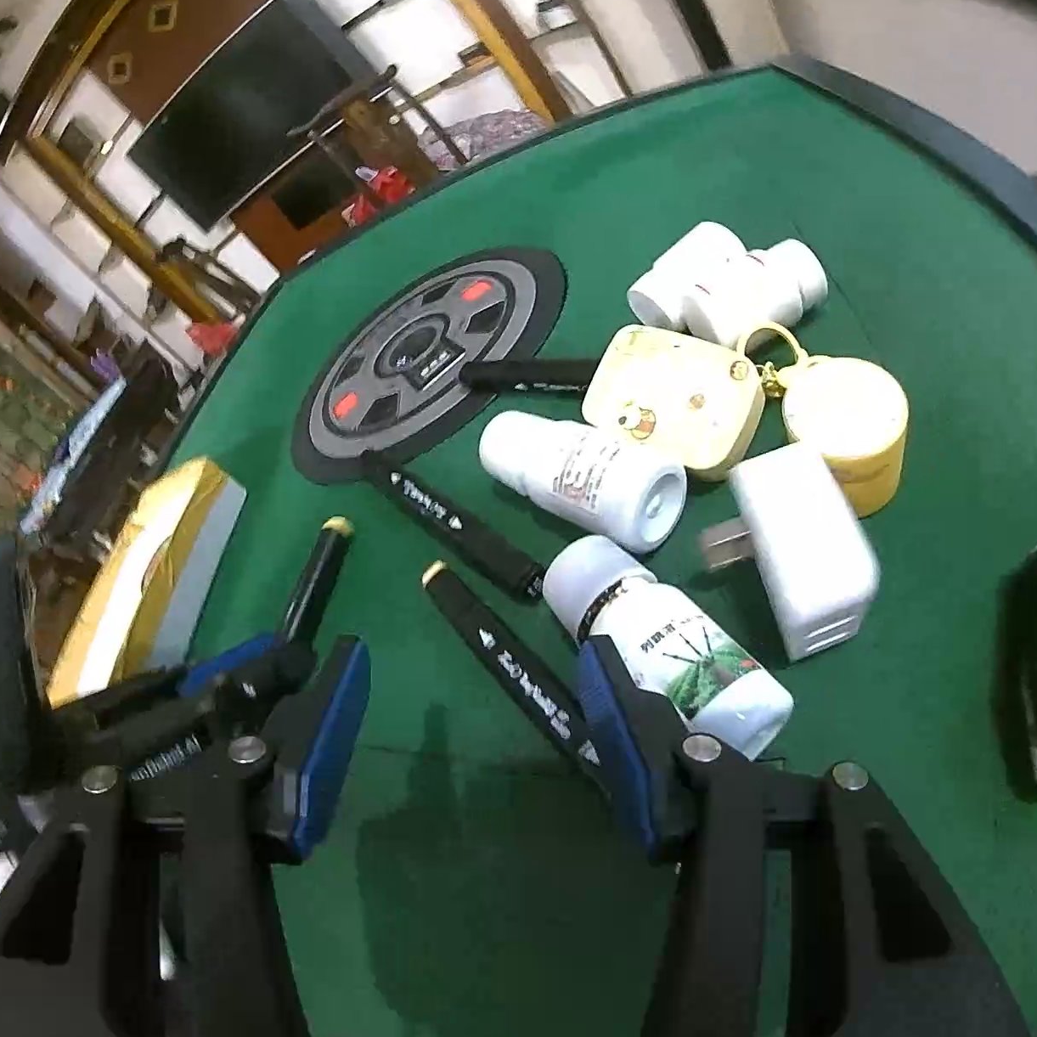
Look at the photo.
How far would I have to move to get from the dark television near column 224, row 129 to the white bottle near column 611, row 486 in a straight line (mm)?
~2619 mm
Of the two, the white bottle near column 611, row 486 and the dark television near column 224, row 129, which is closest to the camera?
the white bottle
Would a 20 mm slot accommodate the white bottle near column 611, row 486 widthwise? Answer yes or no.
no
